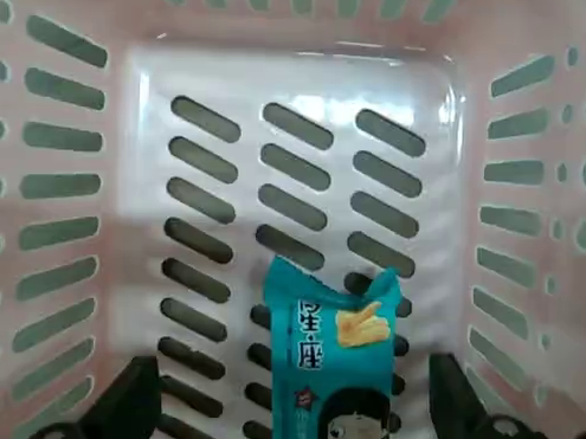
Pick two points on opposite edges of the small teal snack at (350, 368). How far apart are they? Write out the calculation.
Physical size ~ 4.6 cm
Edges: (272, 368), (393, 368)
Size in pixels = 393 - 272 = 121 px
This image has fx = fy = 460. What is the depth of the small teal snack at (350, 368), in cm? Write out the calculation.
Depth = focal length * physical size / size in pixels = 460 * 4.6 / 121 = 17.5 cm
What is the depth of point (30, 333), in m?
0.152
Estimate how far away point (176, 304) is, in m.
0.208
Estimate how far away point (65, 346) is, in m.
0.173
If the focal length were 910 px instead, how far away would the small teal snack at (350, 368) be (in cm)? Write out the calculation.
Depth = focal length * physical size / size in pixels = 910 * 4.6 / 121 = 34.6 cm
